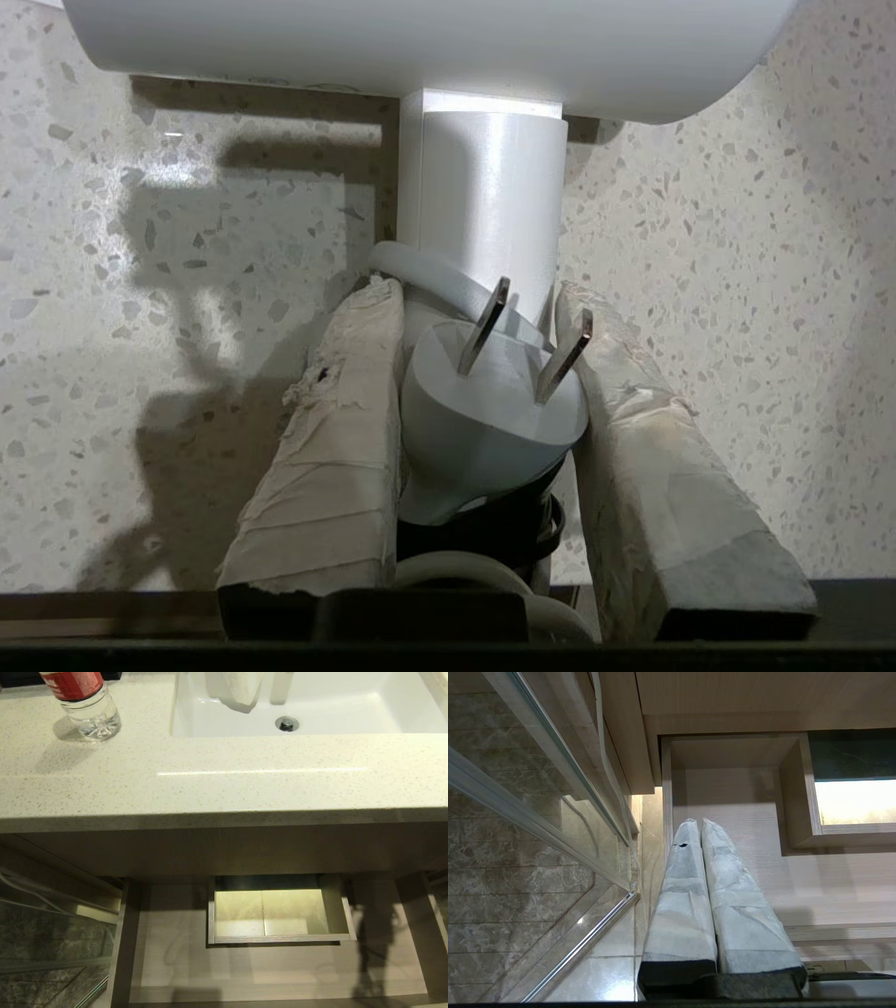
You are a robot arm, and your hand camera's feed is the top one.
The camera sees pixel (753,369) at a depth of 20.1 cm.
The z-distance from the camera to pixel (838,398) is 21.5 cm.
The camera sees pixel (127,26) at a depth of 10.1 cm.
Going straight from pixel (127,26) to pixel (575,156) covers 11.2 cm.
In this image, pixel (622,136) is behind pixel (193,136) by roughly 4.0 cm.
